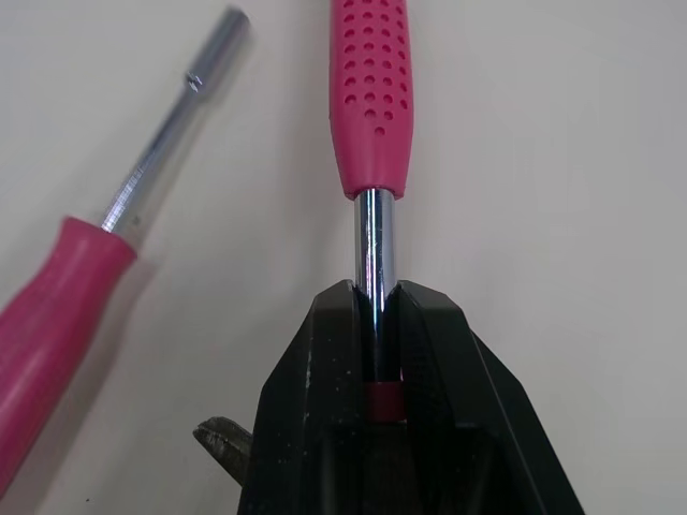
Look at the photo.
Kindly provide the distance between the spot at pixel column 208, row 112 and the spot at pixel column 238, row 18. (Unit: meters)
0.038 meters

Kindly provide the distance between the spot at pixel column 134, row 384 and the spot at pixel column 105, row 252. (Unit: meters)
0.037 meters

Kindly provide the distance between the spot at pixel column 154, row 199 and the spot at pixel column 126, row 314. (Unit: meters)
0.035 meters

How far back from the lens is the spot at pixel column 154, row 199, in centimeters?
12.6 centimeters

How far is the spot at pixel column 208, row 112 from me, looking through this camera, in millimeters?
135 millimeters

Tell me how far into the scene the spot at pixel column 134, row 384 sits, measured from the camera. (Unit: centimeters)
11.5 centimeters

